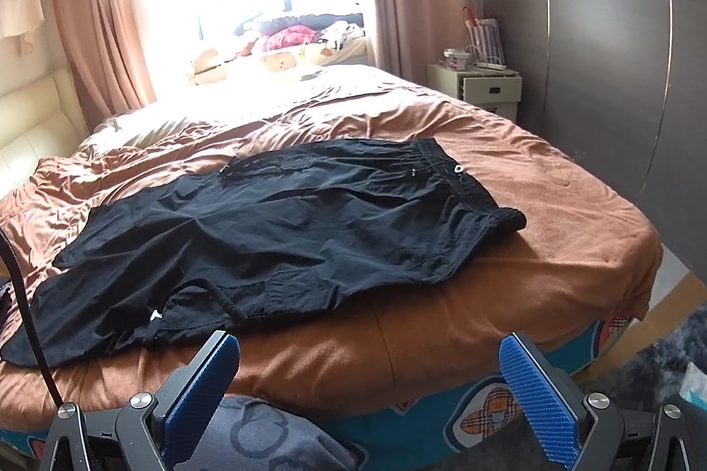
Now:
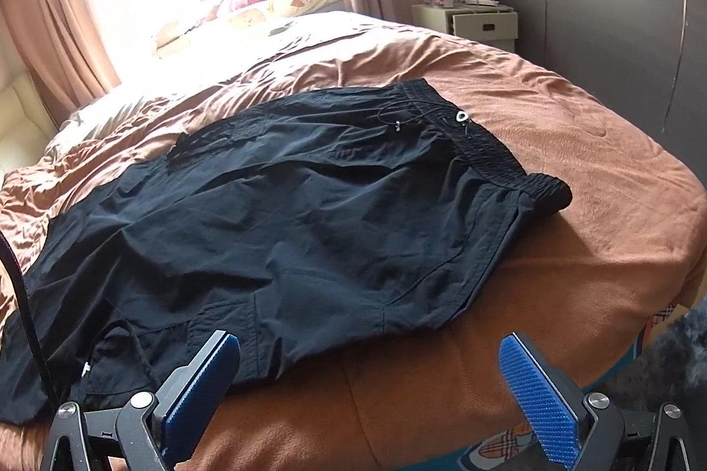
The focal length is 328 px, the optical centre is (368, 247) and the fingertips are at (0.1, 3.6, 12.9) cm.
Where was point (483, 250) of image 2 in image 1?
[463, 247]
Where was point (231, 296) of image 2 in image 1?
[296, 268]
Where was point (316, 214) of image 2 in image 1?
[358, 222]
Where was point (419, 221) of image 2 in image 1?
[424, 233]
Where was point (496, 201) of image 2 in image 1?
[474, 221]
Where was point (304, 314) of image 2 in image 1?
[353, 274]
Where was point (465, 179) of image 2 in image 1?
[456, 209]
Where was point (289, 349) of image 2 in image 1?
[344, 290]
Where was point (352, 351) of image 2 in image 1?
[380, 298]
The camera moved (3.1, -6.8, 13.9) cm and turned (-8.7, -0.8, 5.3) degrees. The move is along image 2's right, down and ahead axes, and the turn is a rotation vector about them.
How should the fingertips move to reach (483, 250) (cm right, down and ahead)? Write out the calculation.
In image 1: (463, 247)
Lens distortion: small
Corrected for the turn = (463, 247) rotated by (8.7, 0.8, -5.3) degrees = (467, 188)
Shift in y = 188 - 250 = -62 px
Pixels from centre = 188 - 247 = -59 px
Depth = (focal length · move down - pixels from centre · move ahead) / shift = (328 · (-6.8) - (-59) · 13.9) / (-62) = (-2230.4 - (-820.1)) / (-62) = -1410.3 / (-62) = 22.7 cm
Right of the camera ≈ 8.3 cm
Down from the camera ≈ 0.2 cm
From the fingertips = (right, down, depth) - fingertips = (8.3, 0.2, 22.7) - (0.1, 3.6, 12.9) = (8.2, -3.4, 9.8) cm
Would the fingertips close on that exact spot? no
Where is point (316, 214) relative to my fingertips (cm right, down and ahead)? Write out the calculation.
In image 1: (358, 222)
Lens distortion: small
Corrected for the turn = (358, 222) rotated by (8.7, 0.8, -5.3) degrees = (358, 172)
Shift in x = 358 - 316 = 42 px
Pixels from centre = 358 - 368 = -10 px
Depth = (focal length · move right - pixels from centre · move ahead) / shift = (328 · 3.1 - (-10) · 13.9) / 42 = (1016.8 - (-139)) / 42 = 1155.8 / 42 = 27.5 cm
Right of the camera ≈ -4.5 cm
Down from the camera ≈ -2.9 cm
From the fingertips = (right, down, depth) - fingertips = (-4.5, -2.9, 27.5) - (0.1, 3.6, 12.9) = (-4.6, -6.5, 14.6) cm
Would the fingertips close on that exact spot? no
